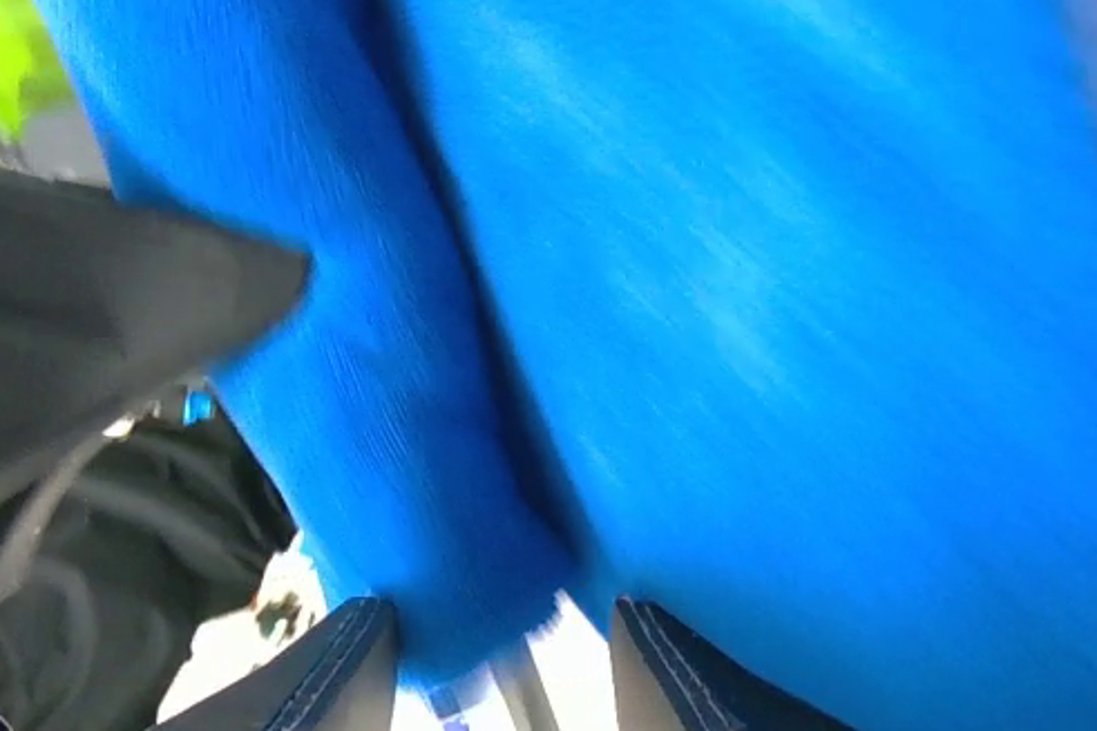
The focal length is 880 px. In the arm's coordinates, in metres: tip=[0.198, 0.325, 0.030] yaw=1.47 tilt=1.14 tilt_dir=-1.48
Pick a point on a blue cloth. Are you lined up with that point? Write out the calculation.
Blue cloth: pixel (939, 548)
Spot straight below the gripper: (601, 560)
Error right in the picture ≈ 0.040 m
Error up in the picture ≈ 0.070 m
Picture right, in the arm's axes = (cos(yaw), sin(yaw)) = (cos(1.47), sin(1.47)) = (0.101, 0.995)
Picture up, in the arm's axes = (-sin(yaw), cos(yaw)) = (-0.995, 0.101)
Move = error right * picture right + error up * picture up = 0.040 * (0.101, 0.995) + 0.070 * (-0.995, 0.101) = (-0.066, 0.047) m
Target = tip + move = (0.198, 0.325) + (-0.066, 0.047) = (0.132, 0.372) m
Distance to move = sqrt((-0.066)^2 + 0.047^2) = 0.081 m
Lined up (within 0.02 m)? 0.081 >= 0.02, so no
